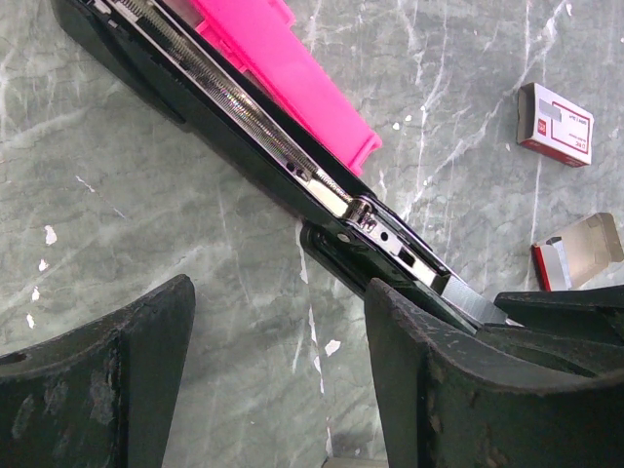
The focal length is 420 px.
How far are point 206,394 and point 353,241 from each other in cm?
8.8

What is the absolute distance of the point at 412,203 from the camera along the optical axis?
0.763ft

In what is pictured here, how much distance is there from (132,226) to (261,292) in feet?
0.200

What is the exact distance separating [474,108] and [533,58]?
7.9 centimetres

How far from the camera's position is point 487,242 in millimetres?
260

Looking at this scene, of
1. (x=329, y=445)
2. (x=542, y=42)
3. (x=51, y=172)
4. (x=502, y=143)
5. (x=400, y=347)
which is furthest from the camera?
(x=542, y=42)

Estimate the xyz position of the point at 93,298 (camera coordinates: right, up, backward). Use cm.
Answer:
(-8.1, -2.4, -15.2)

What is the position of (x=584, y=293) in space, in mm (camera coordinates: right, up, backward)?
(110, -24, -173)

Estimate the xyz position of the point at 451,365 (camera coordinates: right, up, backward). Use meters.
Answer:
(0.025, -0.023, -0.075)

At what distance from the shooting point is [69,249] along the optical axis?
0.489 ft

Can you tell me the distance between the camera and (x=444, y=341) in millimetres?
90

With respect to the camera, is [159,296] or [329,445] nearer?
[159,296]

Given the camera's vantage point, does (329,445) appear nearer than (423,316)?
No

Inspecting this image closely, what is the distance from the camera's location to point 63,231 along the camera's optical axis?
0.487 feet

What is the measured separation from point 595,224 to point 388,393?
0.276 meters

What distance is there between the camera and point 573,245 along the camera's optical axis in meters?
0.303

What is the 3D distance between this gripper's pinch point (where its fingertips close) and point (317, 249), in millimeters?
50

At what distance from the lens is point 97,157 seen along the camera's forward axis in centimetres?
15.6

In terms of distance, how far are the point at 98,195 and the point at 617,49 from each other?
1.361 feet

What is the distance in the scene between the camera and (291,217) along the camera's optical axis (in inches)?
7.68

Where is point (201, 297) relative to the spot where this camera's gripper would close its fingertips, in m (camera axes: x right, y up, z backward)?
(-0.034, -0.008, -0.023)

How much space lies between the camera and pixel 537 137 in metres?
0.274

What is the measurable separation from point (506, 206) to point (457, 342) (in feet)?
0.683

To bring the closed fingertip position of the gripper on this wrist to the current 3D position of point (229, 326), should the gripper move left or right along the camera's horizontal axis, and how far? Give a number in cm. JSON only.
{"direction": "left", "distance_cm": 2.3}

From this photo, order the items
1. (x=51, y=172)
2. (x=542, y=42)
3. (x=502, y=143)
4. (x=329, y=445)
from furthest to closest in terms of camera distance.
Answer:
1. (x=542, y=42)
2. (x=502, y=143)
3. (x=329, y=445)
4. (x=51, y=172)

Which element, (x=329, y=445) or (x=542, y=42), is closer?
(x=329, y=445)

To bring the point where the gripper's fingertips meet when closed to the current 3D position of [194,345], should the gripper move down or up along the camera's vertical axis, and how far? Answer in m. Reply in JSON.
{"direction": "down", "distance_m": 0.027}
